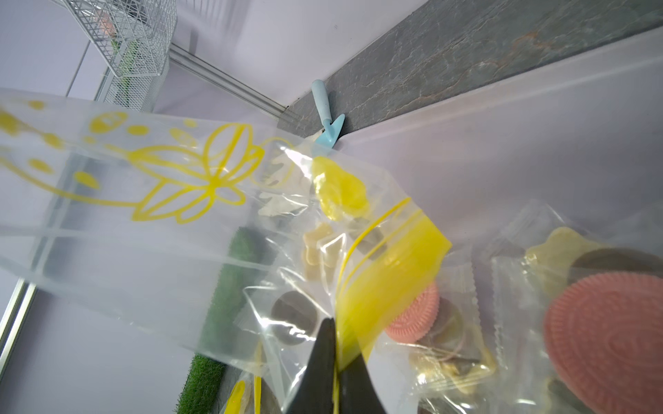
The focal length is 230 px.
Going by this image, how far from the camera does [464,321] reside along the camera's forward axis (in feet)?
0.450

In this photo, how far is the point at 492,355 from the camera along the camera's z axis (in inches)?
4.86

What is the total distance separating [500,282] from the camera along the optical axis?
130 millimetres

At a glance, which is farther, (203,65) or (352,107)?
(203,65)

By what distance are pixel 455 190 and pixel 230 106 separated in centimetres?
69.0

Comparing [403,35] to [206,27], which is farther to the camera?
[206,27]

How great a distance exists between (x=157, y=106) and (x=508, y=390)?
31.14 inches

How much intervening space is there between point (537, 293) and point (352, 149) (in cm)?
20.6

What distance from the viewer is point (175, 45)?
58.1 cm

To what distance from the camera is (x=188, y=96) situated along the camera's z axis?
2.068 feet

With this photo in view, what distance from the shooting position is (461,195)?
0.162m

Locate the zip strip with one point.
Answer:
(387, 273)

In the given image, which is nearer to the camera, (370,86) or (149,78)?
(370,86)

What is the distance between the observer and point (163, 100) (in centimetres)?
60.3

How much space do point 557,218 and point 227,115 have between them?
74.0cm

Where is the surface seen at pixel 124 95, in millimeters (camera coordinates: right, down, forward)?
(-408, -192, 453)

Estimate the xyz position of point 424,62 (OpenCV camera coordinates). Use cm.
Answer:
(9.4, -13.3, 23.8)

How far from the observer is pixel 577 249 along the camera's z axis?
0.355ft
